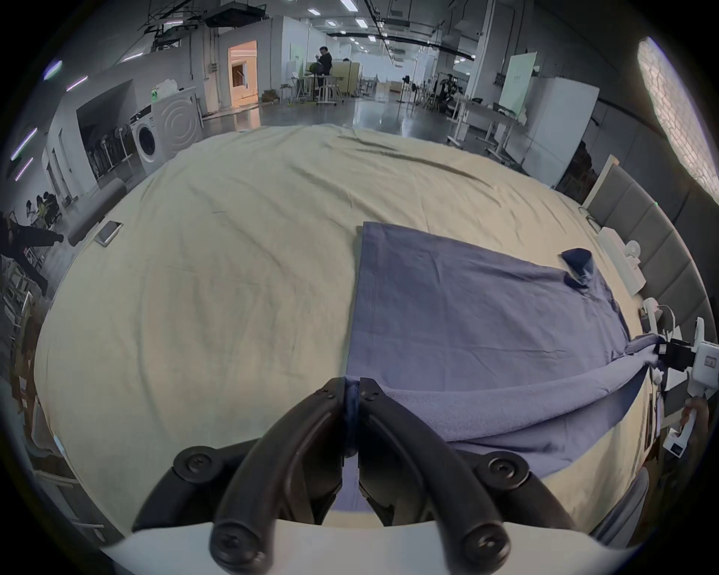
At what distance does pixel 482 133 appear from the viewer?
11.261ft

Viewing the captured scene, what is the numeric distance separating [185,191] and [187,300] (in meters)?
0.33

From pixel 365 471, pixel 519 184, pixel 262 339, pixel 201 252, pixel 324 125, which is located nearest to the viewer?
pixel 365 471

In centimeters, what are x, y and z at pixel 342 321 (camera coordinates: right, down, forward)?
(-1.6, 3.2, 20.2)

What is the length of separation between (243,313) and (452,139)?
11.088ft

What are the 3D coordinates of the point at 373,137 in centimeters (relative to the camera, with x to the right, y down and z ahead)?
(4.5, -49.2, 57.7)

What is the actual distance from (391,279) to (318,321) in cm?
9.4

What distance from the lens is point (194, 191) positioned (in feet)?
1.10

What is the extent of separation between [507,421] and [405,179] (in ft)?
1.42

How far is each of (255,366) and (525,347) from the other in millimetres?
295

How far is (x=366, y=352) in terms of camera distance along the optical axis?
0.609 feet

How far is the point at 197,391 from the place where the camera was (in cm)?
14.5

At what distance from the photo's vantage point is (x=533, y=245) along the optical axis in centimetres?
32.5

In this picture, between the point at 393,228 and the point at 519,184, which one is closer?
the point at 393,228

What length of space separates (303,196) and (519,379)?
15.56 inches

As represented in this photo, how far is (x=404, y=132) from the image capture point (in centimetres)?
244.7

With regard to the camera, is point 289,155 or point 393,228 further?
point 289,155

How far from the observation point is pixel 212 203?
0.30 m

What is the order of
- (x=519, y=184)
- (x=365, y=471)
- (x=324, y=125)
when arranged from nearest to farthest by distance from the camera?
(x=365, y=471) < (x=519, y=184) < (x=324, y=125)

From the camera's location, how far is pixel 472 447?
129 millimetres

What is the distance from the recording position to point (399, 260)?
253 millimetres

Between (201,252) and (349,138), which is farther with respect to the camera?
(349,138)

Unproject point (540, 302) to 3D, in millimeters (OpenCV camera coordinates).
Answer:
(270, 21, 243)
